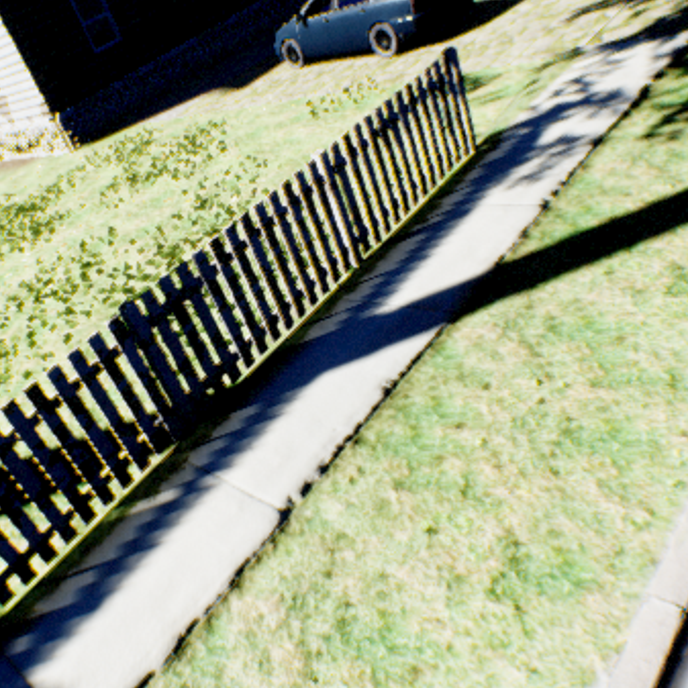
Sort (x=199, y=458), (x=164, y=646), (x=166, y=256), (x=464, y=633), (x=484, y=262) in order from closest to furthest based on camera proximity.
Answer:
(x=464, y=633), (x=164, y=646), (x=199, y=458), (x=484, y=262), (x=166, y=256)

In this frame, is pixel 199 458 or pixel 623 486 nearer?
pixel 623 486

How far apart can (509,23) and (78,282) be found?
9185 millimetres

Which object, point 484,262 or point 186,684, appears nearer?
point 186,684

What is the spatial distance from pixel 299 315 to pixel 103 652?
3.40 meters

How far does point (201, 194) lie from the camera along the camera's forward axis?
1044 centimetres

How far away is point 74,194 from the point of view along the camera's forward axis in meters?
13.2

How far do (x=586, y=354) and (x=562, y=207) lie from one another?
2161 millimetres

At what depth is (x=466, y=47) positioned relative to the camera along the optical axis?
1217 centimetres

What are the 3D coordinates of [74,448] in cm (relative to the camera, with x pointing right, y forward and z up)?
(-201, 461, -77)

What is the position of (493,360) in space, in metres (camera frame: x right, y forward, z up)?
(1.03, 5.01, -0.10)

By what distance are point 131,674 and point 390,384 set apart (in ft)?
8.69

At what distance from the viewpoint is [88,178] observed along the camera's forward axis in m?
13.9

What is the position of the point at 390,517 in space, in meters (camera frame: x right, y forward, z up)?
(0.25, 4.12, -1.04)

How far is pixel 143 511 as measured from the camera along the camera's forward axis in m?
4.73

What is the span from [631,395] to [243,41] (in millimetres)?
21522

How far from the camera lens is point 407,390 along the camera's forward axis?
5.00 meters

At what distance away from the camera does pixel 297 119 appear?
12126 millimetres

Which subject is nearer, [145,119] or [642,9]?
[642,9]

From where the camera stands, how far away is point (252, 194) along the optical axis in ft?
31.7

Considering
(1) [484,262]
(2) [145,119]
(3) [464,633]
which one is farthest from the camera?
(2) [145,119]

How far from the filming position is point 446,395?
4.85 meters

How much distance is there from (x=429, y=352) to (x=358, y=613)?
222 cm
